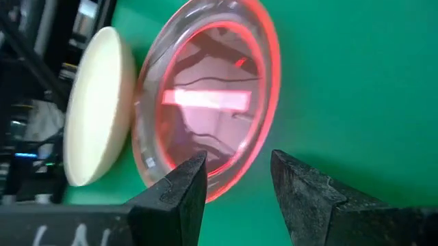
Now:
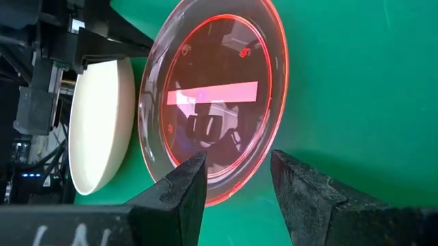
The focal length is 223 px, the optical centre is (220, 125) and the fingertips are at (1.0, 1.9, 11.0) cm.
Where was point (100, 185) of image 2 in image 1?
[95, 177]
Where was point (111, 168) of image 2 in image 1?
[107, 162]
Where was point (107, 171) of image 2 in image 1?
[102, 165]
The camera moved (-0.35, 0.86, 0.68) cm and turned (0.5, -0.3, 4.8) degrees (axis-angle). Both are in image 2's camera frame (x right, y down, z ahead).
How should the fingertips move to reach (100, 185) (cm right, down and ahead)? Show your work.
Match in image 1: (95, 177)
Lens distortion: small
Without the rotation = (95, 177) rotated by (-0.5, 0.3, -4.8) degrees = (101, 189)
Parallax in y = 189 - 185 = 4 px, too small to triangulate
Estimated depth ≈ 25.5 cm
Right of the camera ≈ -13.9 cm
Down from the camera ≈ 7.0 cm
Offset = (right, down, depth) - fingertips = (-13.9, 7.0, 25.5) - (1.0, 1.9, 11.0) = (-14.9, 5.1, 14.5) cm
Between the fingers? no
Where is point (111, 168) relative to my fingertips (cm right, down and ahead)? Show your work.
Match in image 1: (107, 162)
Lens distortion: small
Without the rotation = (107, 162) rotated by (-0.5, 0.3, -4.8) degrees = (112, 173)
Parallax in y = 173 - 168 = 5 px, too small to triangulate
Estimated depth ≈ 24.6 cm
Right of the camera ≈ -12.2 cm
Down from the camera ≈ 4.8 cm
Offset = (right, down, depth) - fingertips = (-12.2, 4.8, 24.6) - (1.0, 1.9, 11.0) = (-13.2, 2.9, 13.6) cm
Between the fingers? no
